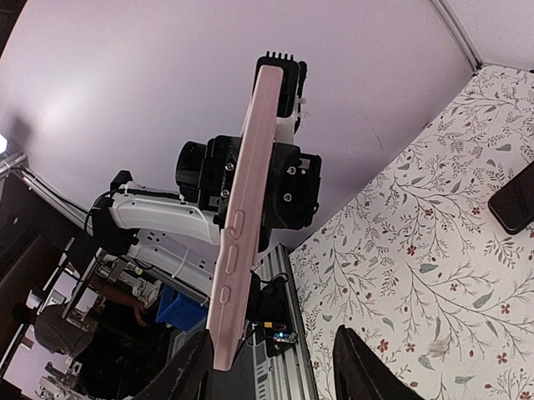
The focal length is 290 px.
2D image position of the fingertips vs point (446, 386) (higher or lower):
Higher
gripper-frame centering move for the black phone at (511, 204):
Right 0.344 m; down 0.049 m
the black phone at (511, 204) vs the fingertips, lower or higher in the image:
Higher
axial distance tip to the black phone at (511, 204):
0.207 m
